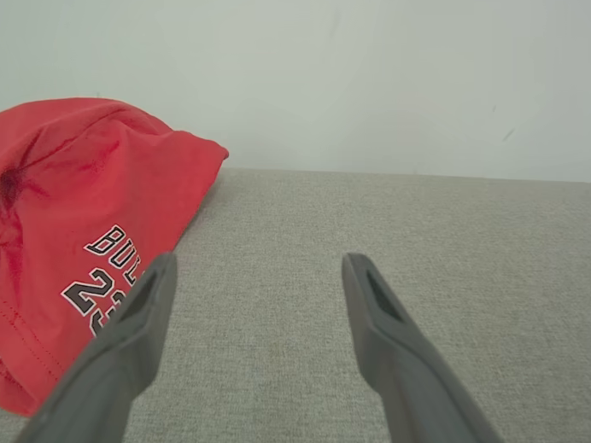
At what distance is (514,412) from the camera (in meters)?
0.204

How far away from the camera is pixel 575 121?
0.573m

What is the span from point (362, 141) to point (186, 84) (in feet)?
0.800

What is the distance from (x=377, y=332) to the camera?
0.081m

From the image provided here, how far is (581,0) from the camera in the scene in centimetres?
49.8

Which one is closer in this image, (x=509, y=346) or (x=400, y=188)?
(x=509, y=346)

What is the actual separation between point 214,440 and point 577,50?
596 millimetres

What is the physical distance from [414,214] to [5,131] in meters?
0.296

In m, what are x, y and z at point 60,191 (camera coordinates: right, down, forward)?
(-0.138, -0.018, 0.231)

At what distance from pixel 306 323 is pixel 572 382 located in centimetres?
13.7

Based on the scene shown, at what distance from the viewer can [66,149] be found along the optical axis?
238 mm

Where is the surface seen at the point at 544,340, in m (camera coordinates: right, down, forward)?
(0.137, 0.066, 0.241)

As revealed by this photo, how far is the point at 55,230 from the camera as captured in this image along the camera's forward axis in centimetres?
20.9

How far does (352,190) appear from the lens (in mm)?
383

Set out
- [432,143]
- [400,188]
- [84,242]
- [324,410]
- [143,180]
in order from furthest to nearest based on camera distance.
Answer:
[432,143] → [400,188] → [143,180] → [84,242] → [324,410]

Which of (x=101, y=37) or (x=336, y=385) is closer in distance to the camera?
(x=336, y=385)

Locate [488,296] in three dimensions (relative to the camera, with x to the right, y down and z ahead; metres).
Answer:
(0.118, 0.046, 0.266)

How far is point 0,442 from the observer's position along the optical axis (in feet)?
0.557

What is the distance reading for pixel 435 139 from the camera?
57.8cm

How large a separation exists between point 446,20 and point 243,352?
1.519 feet

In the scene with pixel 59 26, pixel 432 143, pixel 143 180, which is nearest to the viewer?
pixel 143 180

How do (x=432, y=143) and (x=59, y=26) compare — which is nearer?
(x=59, y=26)

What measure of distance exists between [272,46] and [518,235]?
0.344 meters
